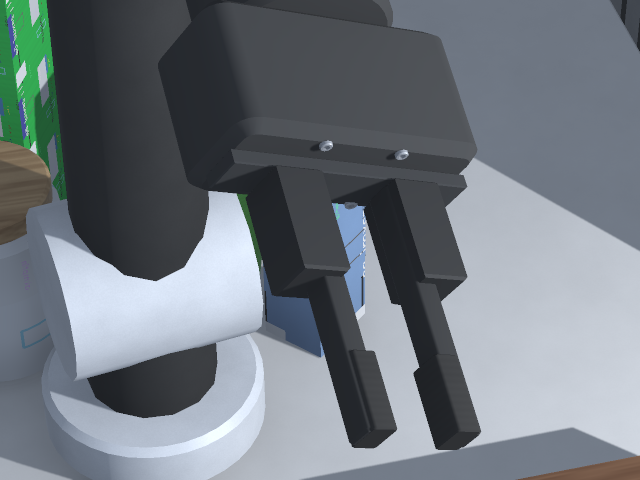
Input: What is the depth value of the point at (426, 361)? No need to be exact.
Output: 79 centimetres
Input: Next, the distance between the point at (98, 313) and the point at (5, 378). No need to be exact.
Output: 16 centimetres
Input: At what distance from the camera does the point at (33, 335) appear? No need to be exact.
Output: 126 centimetres
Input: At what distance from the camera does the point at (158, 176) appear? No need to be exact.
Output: 109 centimetres
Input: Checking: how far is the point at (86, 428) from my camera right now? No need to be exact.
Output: 121 centimetres
